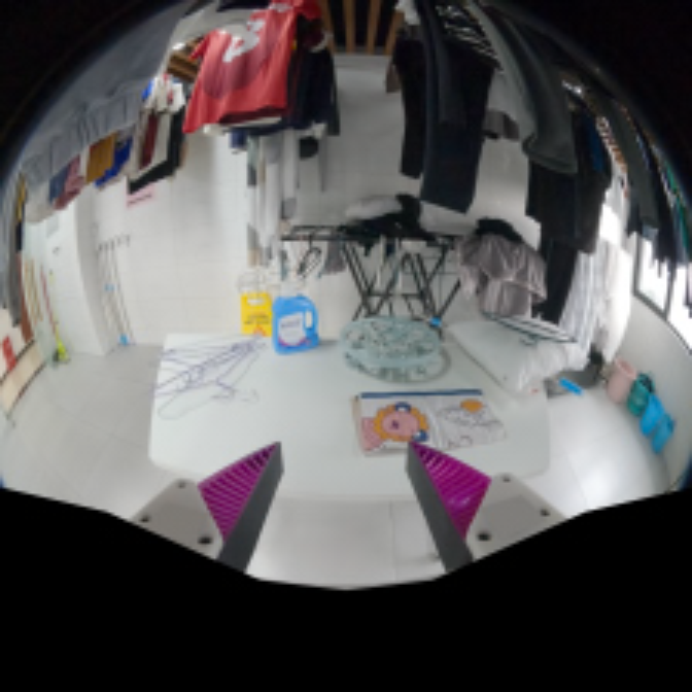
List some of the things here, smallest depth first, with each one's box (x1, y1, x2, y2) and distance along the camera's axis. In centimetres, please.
- cartoon print cloth bag: [355, 389, 507, 454], 60.1 cm
- white pillow: [448, 321, 587, 395], 69.2 cm
- blue detergent bottle: [272, 281, 318, 355], 83.6 cm
- round patterned basket: [340, 318, 445, 383], 85.2 cm
- black trousers: [534, 238, 578, 324], 116.0 cm
- black folding rack: [281, 226, 460, 321], 132.2 cm
- yellow detergent bag: [238, 272, 272, 337], 178.9 cm

